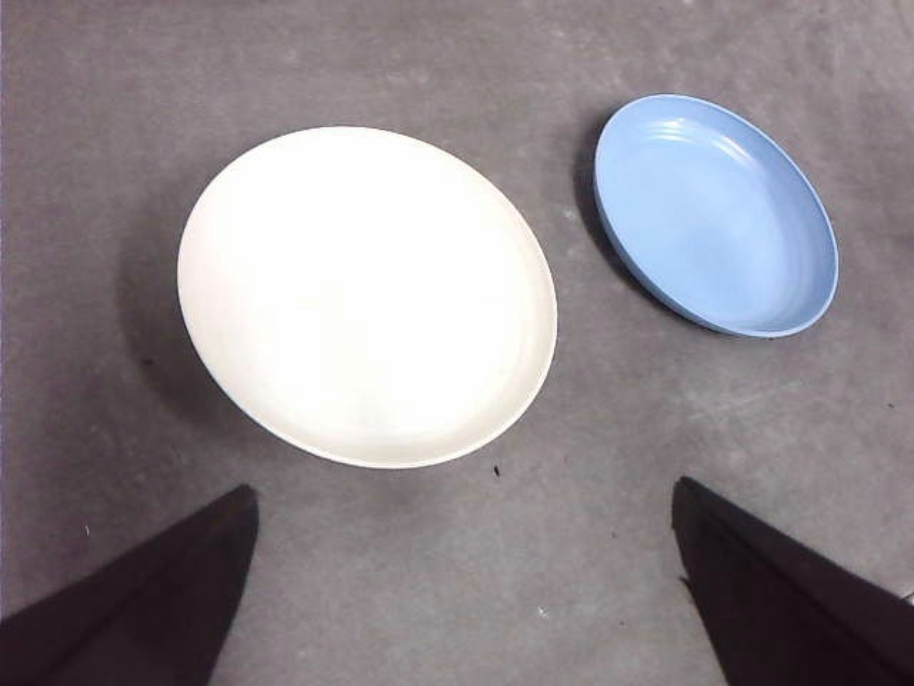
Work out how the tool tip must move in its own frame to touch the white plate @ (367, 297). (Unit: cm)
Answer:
Using the gripper's own axes, the move from the fingertips to the white plate @ (367, 297) is 5.8 cm to the left, 3.3 cm down and 24.7 cm forward.
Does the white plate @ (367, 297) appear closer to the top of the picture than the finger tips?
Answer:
Yes.
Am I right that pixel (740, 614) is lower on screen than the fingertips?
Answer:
Yes.
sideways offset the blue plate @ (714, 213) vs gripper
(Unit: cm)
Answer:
Looks like 18.4 cm to the right.
